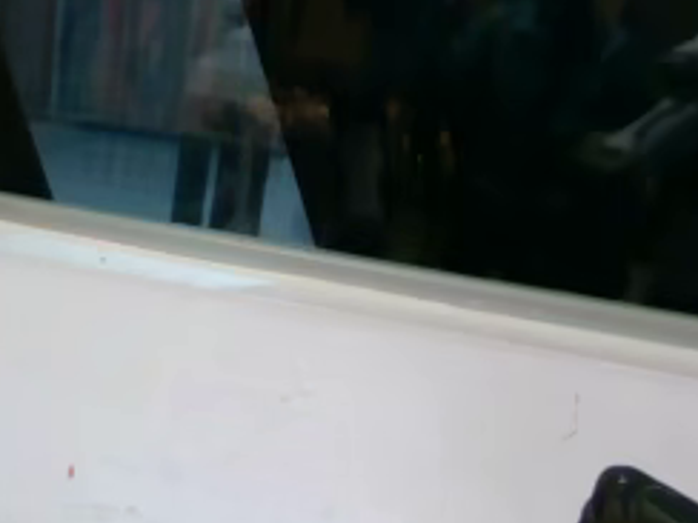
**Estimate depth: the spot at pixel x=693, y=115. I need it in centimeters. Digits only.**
66.7

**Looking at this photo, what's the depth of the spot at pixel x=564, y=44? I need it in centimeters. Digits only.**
65.6

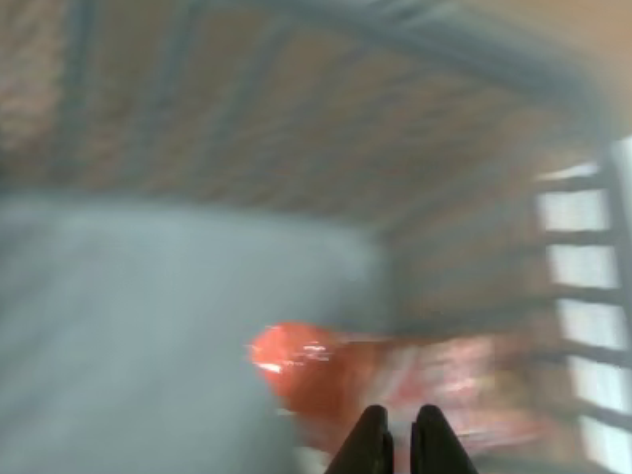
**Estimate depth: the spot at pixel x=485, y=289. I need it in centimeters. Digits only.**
36.9

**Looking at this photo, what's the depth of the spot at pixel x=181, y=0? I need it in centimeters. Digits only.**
21.0

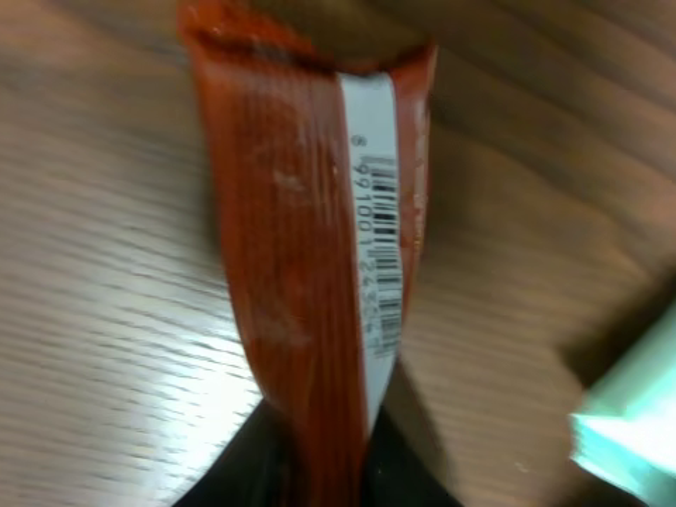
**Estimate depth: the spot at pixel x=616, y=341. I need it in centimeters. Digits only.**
13.0

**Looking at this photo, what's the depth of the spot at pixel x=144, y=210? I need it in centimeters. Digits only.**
10.4

